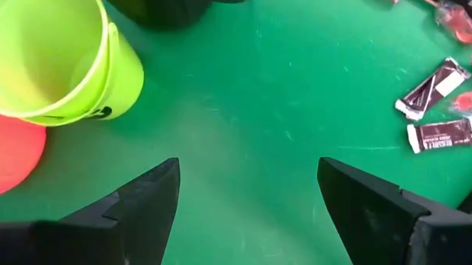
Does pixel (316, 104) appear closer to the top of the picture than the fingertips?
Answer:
Yes.
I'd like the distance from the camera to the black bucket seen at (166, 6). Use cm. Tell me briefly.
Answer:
Estimated at 27 centimeters.
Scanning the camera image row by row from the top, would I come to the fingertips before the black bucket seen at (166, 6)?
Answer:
No.
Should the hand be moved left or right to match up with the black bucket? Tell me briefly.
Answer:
Hmm, left.
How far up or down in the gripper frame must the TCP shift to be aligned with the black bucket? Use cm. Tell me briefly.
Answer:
Should be 8 centimeters up.
